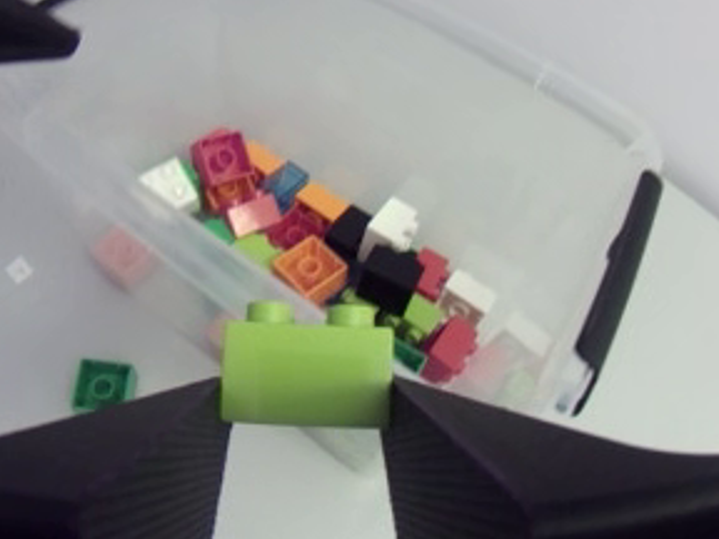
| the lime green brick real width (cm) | 1.9 |
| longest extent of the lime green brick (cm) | 3.1 |
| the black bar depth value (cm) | 17.3 |
